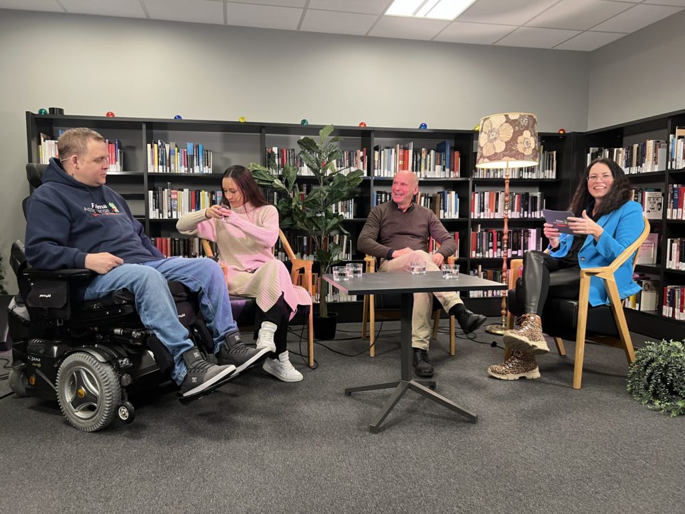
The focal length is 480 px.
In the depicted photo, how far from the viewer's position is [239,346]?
2146 mm

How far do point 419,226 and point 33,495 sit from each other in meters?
2.67

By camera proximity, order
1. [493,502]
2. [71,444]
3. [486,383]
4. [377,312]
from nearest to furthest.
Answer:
1. [493,502]
2. [71,444]
3. [486,383]
4. [377,312]

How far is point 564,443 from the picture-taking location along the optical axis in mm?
1838

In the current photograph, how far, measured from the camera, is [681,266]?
351 centimetres

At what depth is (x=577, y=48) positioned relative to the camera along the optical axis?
15.8 feet

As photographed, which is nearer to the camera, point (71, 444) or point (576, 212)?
point (71, 444)

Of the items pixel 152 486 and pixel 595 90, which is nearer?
pixel 152 486

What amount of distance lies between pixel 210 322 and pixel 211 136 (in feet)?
8.09

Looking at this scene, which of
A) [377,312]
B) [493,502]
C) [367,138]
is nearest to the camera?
[493,502]

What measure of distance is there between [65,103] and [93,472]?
3462 mm

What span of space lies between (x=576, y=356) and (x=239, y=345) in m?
1.70

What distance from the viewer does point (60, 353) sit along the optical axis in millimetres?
2020

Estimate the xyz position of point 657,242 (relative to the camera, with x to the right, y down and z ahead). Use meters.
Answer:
(2.54, -0.12, 3.85)

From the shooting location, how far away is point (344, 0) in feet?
12.2

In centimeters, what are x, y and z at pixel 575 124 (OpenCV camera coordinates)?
(241, -137, 494)

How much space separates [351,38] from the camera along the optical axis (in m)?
4.46

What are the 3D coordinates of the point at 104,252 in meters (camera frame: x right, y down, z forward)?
(-1.02, -0.02, 2.05)

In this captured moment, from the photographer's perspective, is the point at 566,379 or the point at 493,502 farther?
the point at 566,379

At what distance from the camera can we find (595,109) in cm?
486

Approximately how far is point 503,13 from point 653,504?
149 inches

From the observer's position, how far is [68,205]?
2.04 m

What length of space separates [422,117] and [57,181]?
135 inches
